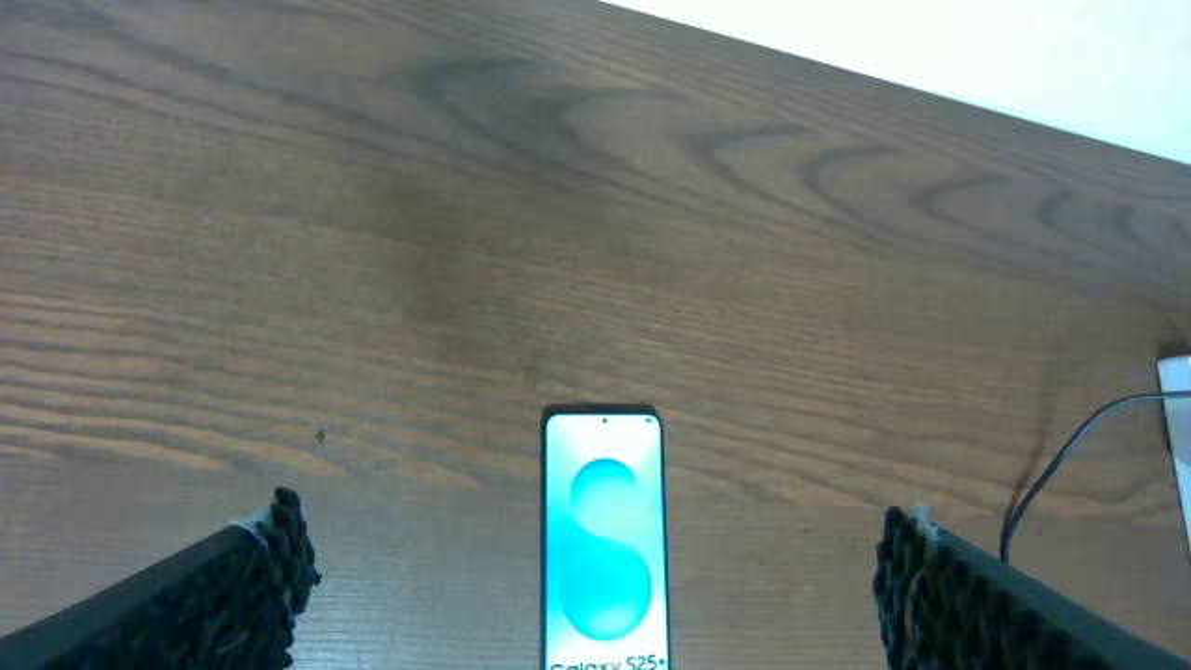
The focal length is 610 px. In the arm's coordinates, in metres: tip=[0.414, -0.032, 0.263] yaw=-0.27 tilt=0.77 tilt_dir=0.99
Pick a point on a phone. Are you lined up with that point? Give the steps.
Phone: pixel (605, 576)
Spot straight below the gripper: (462, 511)
Error right in the image ≈ 0.082 m
Error up in the image ≈ -0.035 m
Image right, in the arm's axes = (cos(yaw), sin(yaw)) = (cos(-0.27), sin(-0.27)) = (0.964, -0.267)
Image up, in the arm's axes = (-sin(yaw), cos(yaw)) = (0.267, 0.964)
Move = error right × image right + error up × image up = 0.082 × (0.964, -0.267) + (-0.035) × (0.267, 0.964) = (0.070, -0.056) m
Target = tip + move = (0.414, -0.032) + (0.070, -0.056) = (0.484, -0.088) m
Distance to move = √(0.070² + (-0.056)²) = 0.090 m
Lined up (within 0.02 m)? 0.090 ≥ 0.02, so no
